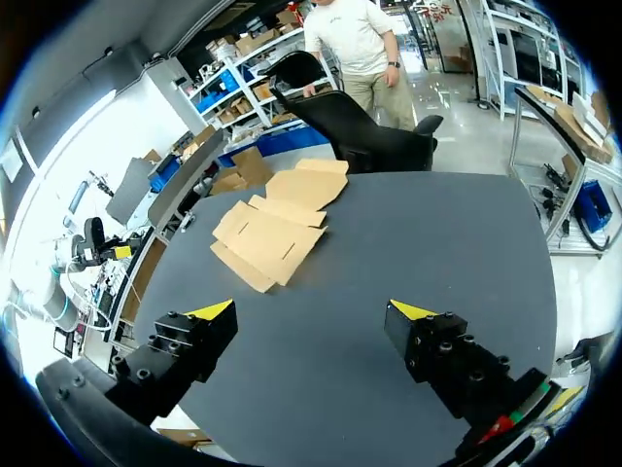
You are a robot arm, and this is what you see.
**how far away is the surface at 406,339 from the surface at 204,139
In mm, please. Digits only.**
2574

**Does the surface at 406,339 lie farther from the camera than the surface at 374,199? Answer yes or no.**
no

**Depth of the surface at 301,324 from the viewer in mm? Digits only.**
317

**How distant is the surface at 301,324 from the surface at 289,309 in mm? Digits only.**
39

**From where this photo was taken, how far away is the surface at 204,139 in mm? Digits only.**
1971

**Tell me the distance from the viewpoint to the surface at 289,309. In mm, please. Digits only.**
343

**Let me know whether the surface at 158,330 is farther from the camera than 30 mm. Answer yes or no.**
yes

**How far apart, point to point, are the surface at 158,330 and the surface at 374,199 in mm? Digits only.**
416

